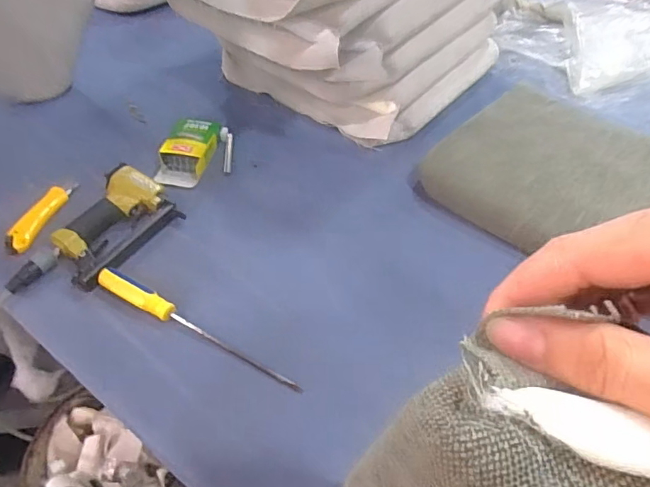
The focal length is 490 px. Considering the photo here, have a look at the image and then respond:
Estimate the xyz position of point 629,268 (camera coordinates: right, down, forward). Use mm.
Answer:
(92, 8, 157)

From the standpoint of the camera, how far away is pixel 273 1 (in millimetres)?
754

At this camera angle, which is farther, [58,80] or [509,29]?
[509,29]

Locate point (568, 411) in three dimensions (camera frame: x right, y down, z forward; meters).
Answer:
(0.074, 0.051, 0.155)

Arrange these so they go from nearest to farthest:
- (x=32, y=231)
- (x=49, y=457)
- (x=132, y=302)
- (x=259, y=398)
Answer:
(x=259, y=398)
(x=132, y=302)
(x=32, y=231)
(x=49, y=457)

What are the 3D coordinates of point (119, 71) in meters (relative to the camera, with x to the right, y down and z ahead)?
(-0.444, -0.370, 1.020)

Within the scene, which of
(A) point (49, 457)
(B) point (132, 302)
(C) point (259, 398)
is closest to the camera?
(C) point (259, 398)

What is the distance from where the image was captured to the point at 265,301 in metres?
0.641

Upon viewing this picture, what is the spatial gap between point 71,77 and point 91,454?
0.759m

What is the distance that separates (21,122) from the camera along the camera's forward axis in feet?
2.928

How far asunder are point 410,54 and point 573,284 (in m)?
0.763

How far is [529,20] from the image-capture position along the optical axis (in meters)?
1.676

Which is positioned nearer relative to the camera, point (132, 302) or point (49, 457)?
point (132, 302)

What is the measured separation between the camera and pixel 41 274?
0.645m

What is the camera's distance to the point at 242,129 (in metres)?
0.880

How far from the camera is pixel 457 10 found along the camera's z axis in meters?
0.917

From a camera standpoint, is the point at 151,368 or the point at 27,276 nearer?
the point at 151,368

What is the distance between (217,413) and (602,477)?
450mm

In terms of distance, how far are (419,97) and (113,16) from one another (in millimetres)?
815

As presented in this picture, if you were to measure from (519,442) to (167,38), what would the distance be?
1.200m

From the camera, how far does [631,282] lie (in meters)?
0.158

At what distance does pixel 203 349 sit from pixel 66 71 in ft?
2.334

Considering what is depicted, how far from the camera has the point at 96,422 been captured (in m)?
0.956
